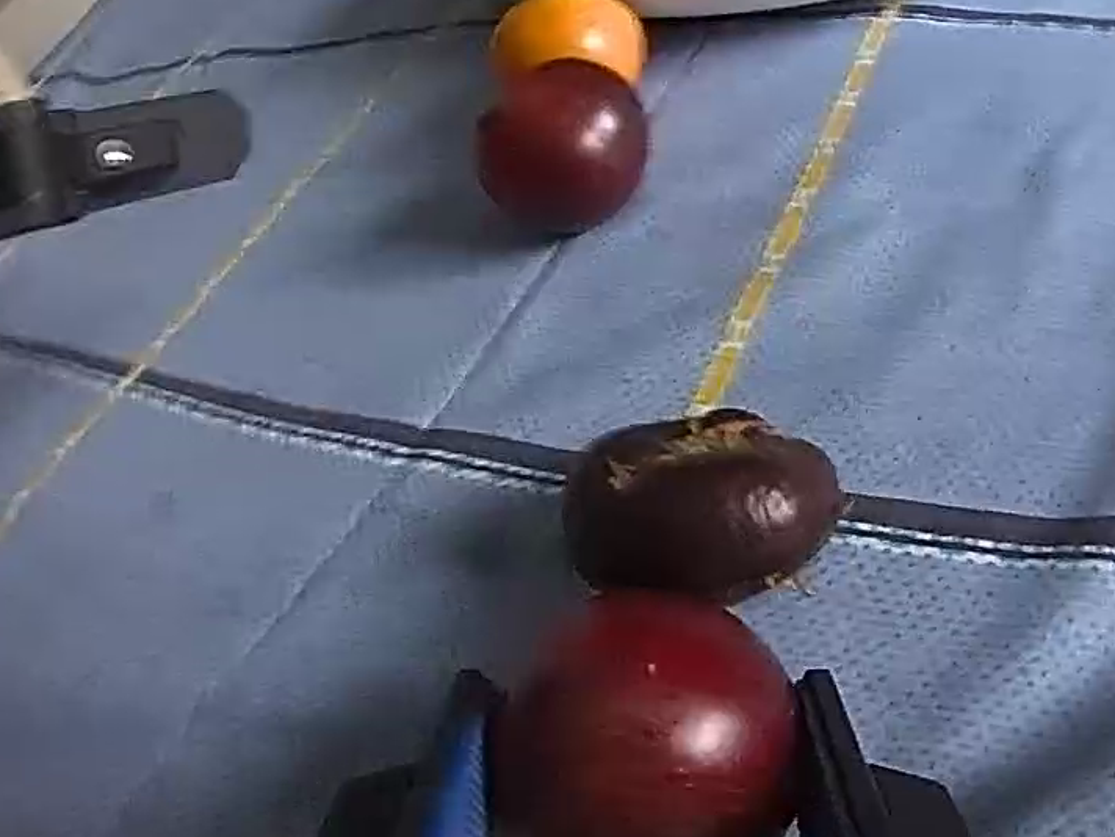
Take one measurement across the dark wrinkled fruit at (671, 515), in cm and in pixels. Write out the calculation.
Real size ≈ 3.9 cm
Edge pixels: (565, 534), (838, 486)
Size in the image = √((838 − 565)² + (534 − 486)²) = 277 px
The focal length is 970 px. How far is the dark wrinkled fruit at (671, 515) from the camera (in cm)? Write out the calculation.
Depth = focal length × real size / size in the image = 970 × 3.9 / 277 = 13.7 cm
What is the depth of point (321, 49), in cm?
34.4
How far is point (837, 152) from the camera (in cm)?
21.5
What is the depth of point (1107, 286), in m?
0.171
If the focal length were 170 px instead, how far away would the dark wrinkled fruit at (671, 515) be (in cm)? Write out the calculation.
Depth = focal length × real size / size in the image = 170 × 3.9 / 277 = 2.4 cm
